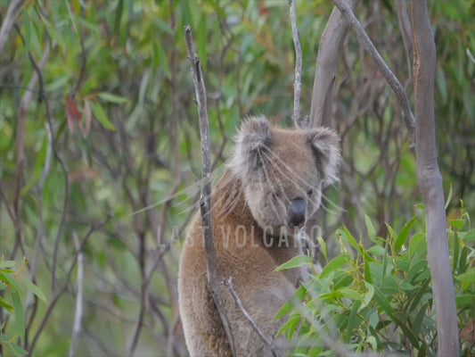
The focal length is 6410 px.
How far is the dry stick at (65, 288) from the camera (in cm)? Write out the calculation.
Opposite edges: (108, 215), (28, 354)
Real size ≈ 27.3 cm
Size in the image = √((108 - 28)² + (354 - 215)²) = 160 px
Depth = focal length × real size / size in the image = 6410 × 27.3 / 160 = 1093.7 cm
